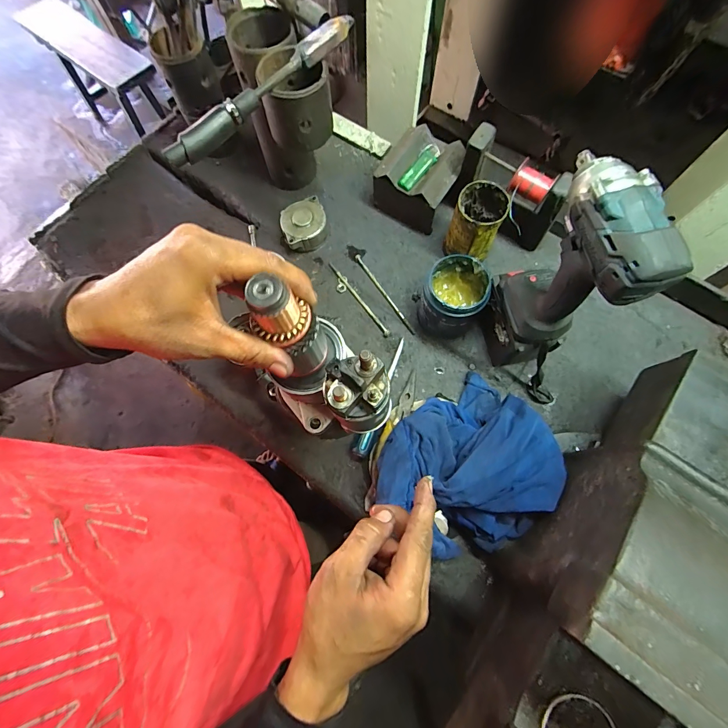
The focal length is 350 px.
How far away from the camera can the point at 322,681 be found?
0.24 m

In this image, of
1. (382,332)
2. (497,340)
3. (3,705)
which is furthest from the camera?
(382,332)

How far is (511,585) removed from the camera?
1.379 feet

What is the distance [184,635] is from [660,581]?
0.33 metres

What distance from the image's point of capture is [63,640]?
0.571ft

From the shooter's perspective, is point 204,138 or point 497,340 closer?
point 204,138

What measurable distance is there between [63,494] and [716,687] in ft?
1.37

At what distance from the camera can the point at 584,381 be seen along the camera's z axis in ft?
1.80

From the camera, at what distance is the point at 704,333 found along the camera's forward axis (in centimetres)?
56.2

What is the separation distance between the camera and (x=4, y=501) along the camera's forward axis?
0.644 feet

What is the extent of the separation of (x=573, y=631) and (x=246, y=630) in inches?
11.19

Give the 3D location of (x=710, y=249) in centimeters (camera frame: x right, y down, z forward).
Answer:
(58.5, -19.3, 59.4)

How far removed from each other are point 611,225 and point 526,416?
0.787 ft

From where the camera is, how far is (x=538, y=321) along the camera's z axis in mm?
434

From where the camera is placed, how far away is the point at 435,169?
564 millimetres

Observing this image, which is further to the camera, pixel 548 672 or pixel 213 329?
pixel 548 672

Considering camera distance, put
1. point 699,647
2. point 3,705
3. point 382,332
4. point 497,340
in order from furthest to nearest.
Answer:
1. point 382,332
2. point 497,340
3. point 699,647
4. point 3,705

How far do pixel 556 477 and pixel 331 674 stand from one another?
321mm

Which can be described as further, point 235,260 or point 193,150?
point 193,150

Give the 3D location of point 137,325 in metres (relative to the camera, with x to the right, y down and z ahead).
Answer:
(-0.144, -0.024, 0.223)

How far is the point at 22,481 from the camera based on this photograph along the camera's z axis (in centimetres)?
21.8

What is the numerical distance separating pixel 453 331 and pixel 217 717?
0.51 metres

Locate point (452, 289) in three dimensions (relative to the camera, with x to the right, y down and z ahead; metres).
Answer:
(0.139, -0.117, 0.553)
